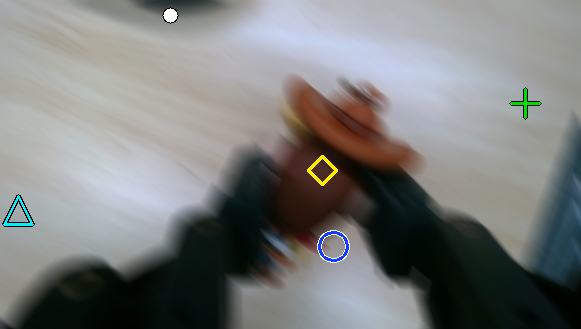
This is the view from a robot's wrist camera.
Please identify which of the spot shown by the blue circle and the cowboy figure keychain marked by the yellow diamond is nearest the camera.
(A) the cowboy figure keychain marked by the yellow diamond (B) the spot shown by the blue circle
(A)
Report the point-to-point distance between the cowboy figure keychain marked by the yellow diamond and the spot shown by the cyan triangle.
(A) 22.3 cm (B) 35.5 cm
(A)
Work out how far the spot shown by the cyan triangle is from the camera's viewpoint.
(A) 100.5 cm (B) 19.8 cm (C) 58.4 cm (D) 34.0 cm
(B)
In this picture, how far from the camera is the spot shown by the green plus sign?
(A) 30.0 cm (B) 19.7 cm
(B)
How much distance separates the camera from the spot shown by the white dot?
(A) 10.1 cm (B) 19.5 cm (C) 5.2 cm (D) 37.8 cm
(B)
